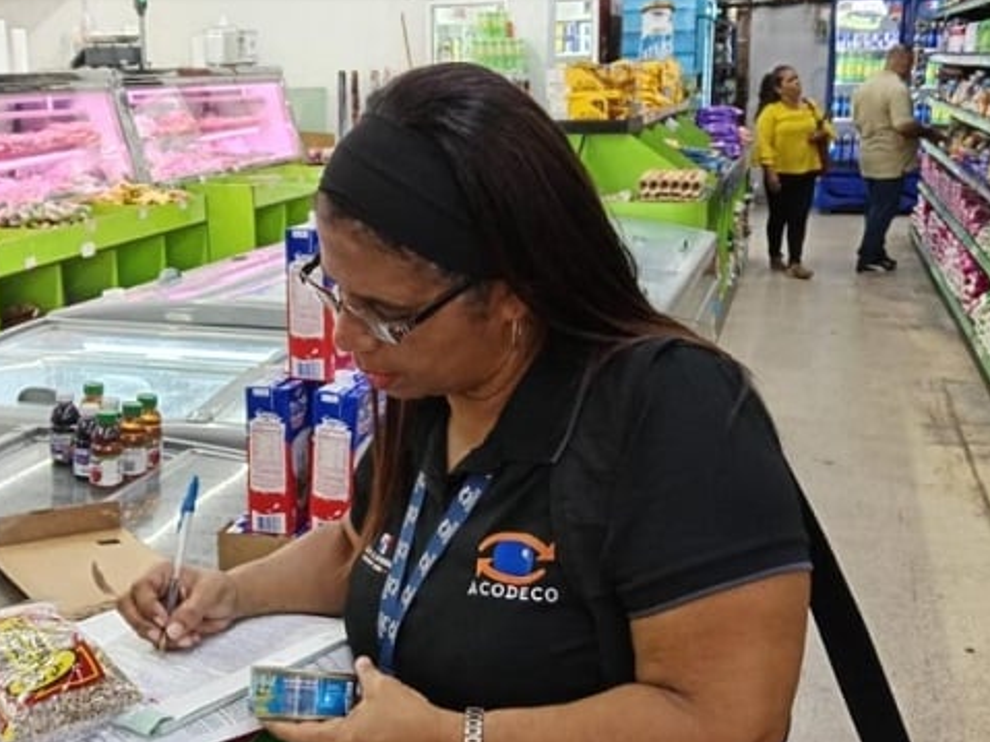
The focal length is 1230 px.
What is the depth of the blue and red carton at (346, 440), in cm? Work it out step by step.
Endpoints: (342, 370), (339, 518)
Actual size: about 23.4 cm
Size in the image = sqrt((342 - 339)^2 + (518 - 370)^2) = 148 px
Depth = focal length * actual size / size in the image = 1230 * 23.4 / 148 = 194.5 cm
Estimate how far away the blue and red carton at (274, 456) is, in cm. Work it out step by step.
Endpoints: (278, 378), (277, 535)
Actual size: about 25.5 cm
Size in the image = sqrt((278 - 277)^2 + (535 - 378)^2) = 157 px
Depth = focal length * actual size / size in the image = 1230 * 25.5 / 157 = 199.8 cm
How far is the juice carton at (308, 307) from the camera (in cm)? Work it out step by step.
Endpoints: (288, 227), (328, 382)
Actual size: about 26.4 cm
Size in the image = sqrt((328 - 288)^2 + (382 - 227)^2) = 160 px
Depth = focal length * actual size / size in the image = 1230 * 26.4 / 160 = 202.9 cm
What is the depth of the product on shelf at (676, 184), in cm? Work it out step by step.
Endpoints: (637, 185), (708, 185)
Actual size: about 38.4 cm
Size in the image = 708 - 637 = 71 px
Depth = focal length * actual size / size in the image = 1230 * 38.4 / 71 = 665.2 cm
